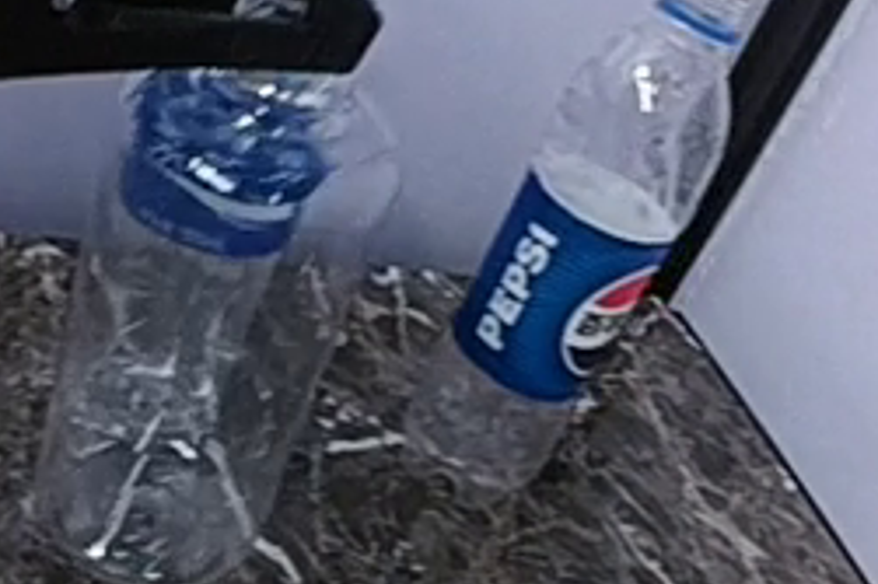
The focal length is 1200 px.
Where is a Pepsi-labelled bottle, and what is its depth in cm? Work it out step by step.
Location: (638, 141)
Endpoints: (520, 196), (658, 265)
Apparent size = √((658 − 520)² + (265 − 196)²) = 154 px
Physical size ≈ 5.5 cm
Distance from the camera = focal length × physical size / apparent size = 1200 × 5.5 / 154 = 42.9 cm
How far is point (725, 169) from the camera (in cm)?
69.0
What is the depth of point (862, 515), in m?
0.615
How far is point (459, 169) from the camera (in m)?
0.650
